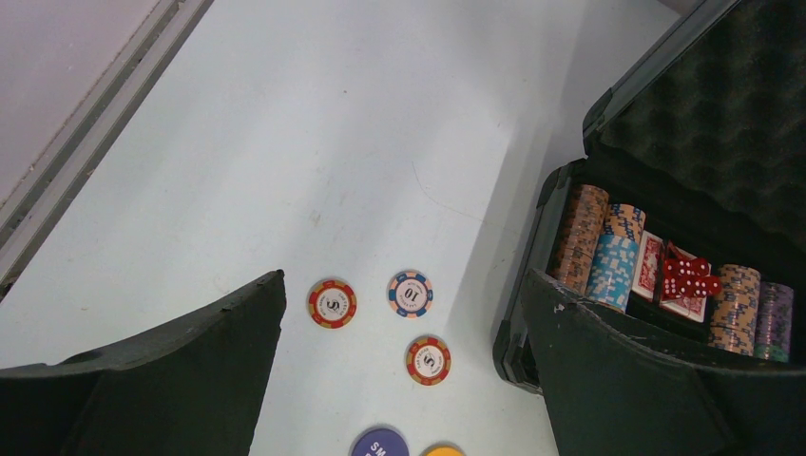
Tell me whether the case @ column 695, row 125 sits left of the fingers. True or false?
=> false
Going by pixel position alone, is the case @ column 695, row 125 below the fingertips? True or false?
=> false
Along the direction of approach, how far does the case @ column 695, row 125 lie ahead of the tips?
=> ~20.8 cm
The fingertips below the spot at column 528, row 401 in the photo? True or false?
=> false
